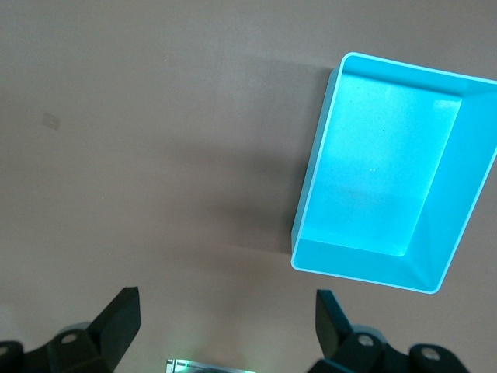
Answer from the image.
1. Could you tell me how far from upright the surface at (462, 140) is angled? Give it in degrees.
2
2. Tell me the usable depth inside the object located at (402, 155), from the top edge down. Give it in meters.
0.097
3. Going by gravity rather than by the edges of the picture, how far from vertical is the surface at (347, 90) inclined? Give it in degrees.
89
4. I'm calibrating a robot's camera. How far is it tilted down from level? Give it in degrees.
74
